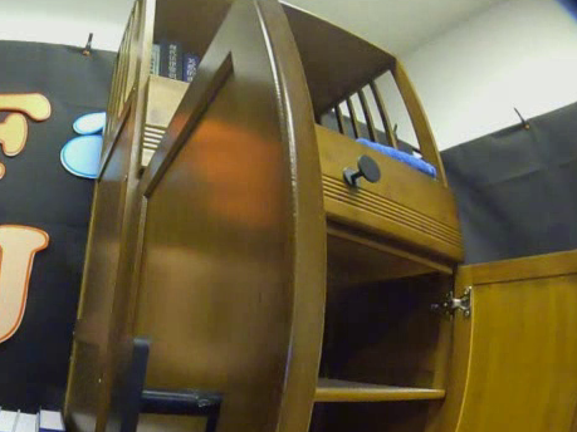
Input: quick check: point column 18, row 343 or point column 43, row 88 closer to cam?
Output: point column 18, row 343
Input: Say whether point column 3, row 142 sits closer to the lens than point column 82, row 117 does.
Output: Yes.
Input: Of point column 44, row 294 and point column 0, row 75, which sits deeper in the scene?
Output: point column 0, row 75
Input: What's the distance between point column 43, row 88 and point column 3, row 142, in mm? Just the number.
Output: 213
